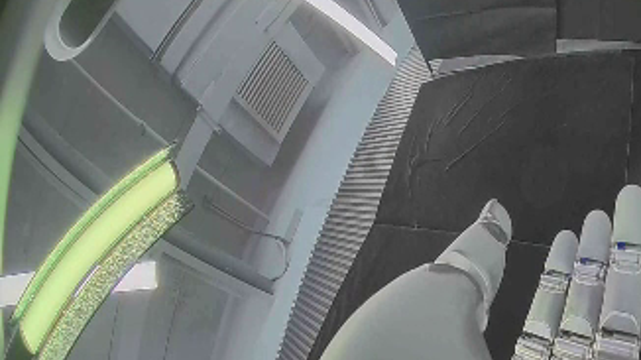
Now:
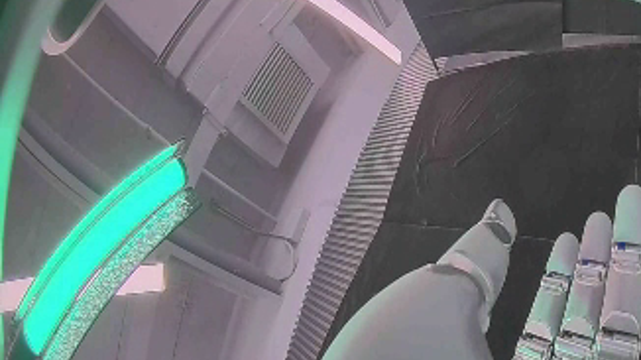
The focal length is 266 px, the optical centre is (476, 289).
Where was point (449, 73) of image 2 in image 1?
[443, 75]
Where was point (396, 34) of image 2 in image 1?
[391, 35]
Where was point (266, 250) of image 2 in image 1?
[258, 249]
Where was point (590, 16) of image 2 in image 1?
[584, 22]
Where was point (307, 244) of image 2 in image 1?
[299, 244]
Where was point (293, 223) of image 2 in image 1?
[286, 222]
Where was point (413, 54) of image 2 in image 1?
[408, 55]
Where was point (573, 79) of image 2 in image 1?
[565, 84]
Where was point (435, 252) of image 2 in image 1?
[429, 253]
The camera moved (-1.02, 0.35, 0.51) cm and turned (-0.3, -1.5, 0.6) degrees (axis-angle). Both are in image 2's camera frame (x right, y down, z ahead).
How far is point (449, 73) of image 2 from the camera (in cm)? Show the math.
Match in image 1: (443, 75)
Lens distortion: too large to triangulate
Depth ≈ 130.1 cm
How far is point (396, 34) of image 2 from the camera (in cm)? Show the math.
Match in image 1: (391, 35)
Lens distortion: too large to triangulate
Depth ≈ 188.5 cm
